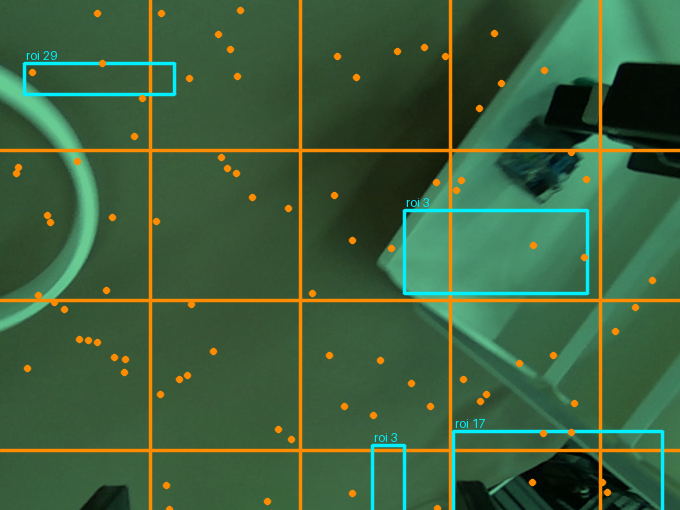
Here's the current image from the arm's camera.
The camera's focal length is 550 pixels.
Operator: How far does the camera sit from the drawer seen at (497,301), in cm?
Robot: around 45.4 cm
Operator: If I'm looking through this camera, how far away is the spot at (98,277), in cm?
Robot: around 36.2 cm
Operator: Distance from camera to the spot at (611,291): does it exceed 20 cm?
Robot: yes
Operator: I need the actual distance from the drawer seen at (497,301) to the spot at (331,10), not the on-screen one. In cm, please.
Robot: around 25.5 cm
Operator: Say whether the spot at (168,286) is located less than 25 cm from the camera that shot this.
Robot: no
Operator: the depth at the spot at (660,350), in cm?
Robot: around 37.8 cm
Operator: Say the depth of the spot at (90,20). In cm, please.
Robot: around 29.9 cm
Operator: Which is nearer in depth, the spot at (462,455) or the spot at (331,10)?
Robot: the spot at (331,10)
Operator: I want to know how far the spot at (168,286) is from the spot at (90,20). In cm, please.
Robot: around 17.5 cm
